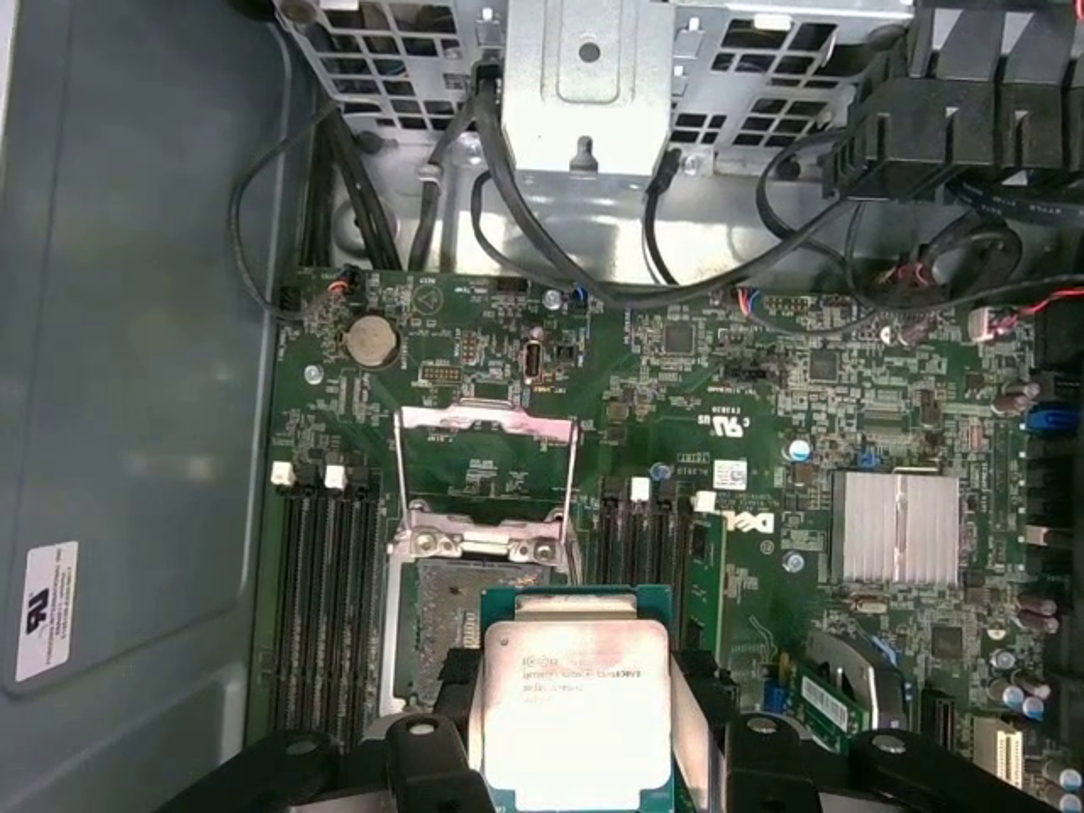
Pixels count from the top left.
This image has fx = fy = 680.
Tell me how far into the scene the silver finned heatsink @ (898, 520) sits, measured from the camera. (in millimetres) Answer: 254 mm.
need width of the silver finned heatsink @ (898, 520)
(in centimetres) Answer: 4.7 cm.
